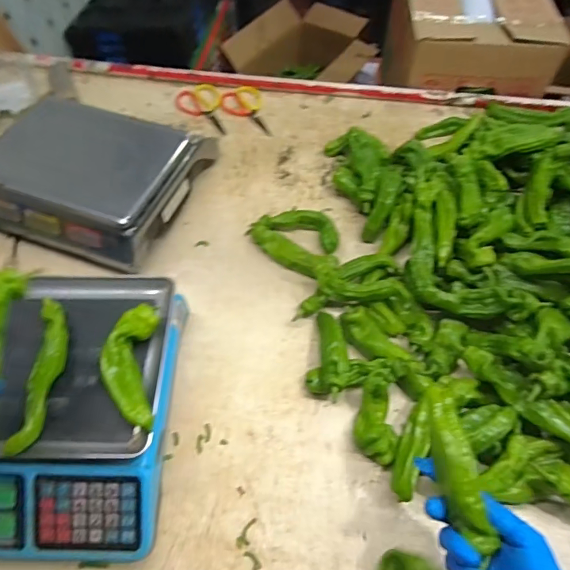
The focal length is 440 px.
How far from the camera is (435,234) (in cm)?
70.8

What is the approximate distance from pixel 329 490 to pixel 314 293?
285mm

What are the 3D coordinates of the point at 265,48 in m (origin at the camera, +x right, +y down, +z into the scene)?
(-0.090, -1.078, 2.007)

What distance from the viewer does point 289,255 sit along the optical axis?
74.6cm

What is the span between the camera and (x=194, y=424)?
61.7 cm

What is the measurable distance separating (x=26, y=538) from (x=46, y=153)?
561 mm

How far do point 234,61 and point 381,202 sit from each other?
1.469 metres

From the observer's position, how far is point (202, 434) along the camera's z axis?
0.610 meters

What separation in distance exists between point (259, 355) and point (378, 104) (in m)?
0.671

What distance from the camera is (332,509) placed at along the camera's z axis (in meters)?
0.561

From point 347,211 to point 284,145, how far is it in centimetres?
22.6

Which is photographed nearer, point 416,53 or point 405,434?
point 405,434

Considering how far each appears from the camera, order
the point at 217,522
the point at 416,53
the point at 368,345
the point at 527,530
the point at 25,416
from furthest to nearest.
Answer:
the point at 416,53, the point at 368,345, the point at 217,522, the point at 25,416, the point at 527,530

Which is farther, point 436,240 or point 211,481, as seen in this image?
point 436,240

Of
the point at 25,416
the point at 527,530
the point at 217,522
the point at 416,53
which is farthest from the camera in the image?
the point at 416,53

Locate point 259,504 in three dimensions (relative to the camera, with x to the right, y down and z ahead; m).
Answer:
(-0.032, 0.277, 0.565)

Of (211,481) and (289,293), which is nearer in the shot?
(211,481)

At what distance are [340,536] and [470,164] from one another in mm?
618

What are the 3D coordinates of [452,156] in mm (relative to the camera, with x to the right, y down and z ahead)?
(295, -227, 787)

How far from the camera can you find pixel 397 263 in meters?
0.720

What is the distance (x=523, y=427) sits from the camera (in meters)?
0.577

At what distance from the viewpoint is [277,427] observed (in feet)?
2.021

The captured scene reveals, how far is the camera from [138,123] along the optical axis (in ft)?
2.522
